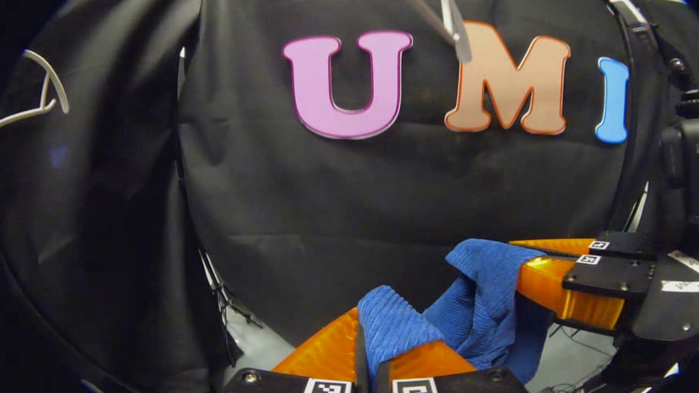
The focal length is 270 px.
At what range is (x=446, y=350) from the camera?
8.9 centimetres

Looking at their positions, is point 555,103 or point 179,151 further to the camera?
point 179,151

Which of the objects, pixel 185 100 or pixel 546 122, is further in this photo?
pixel 185 100

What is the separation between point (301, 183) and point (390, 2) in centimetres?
53.4

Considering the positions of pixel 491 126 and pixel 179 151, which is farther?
pixel 179 151

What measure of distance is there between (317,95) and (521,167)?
0.509 m

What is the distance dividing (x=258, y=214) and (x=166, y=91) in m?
0.510

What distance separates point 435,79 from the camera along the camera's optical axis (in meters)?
0.484

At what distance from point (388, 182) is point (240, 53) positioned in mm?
543

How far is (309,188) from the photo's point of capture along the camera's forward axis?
627 millimetres

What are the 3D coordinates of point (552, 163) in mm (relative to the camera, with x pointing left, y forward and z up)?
(-482, 484, 89)

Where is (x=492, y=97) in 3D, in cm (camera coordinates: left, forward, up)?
(-30.3, 46.6, 24.2)

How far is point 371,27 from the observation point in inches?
18.11

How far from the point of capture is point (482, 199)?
55.6 centimetres

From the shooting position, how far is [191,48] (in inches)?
22.25

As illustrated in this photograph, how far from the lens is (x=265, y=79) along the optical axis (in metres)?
0.562

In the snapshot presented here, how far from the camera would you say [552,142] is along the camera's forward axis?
0.470m

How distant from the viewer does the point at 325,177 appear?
612mm

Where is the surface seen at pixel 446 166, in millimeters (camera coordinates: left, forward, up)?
(-216, 555, 76)

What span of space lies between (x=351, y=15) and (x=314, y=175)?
0.441m

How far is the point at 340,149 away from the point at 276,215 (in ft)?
0.848
